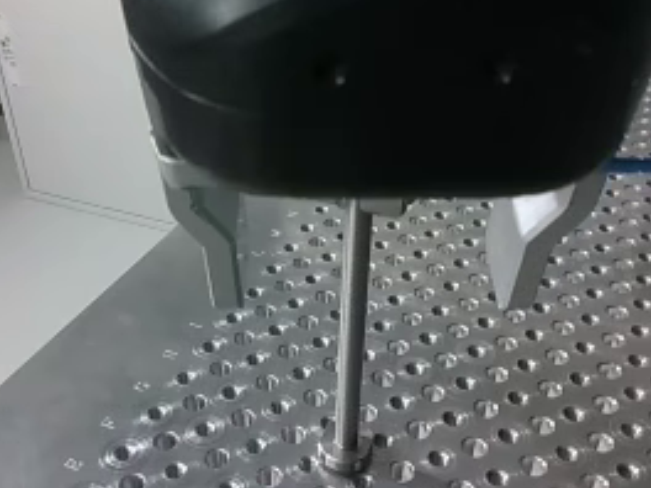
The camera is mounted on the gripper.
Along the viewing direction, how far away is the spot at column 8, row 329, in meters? The camera is 1.364m from the spot at column 8, row 329.
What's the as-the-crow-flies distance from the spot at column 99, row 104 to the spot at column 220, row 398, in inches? I get 53.2in.
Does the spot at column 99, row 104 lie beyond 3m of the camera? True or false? False
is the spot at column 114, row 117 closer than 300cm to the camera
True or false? True
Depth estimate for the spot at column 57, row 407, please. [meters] The depth is 0.274m.
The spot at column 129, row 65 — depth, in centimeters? 143.9cm from the camera.
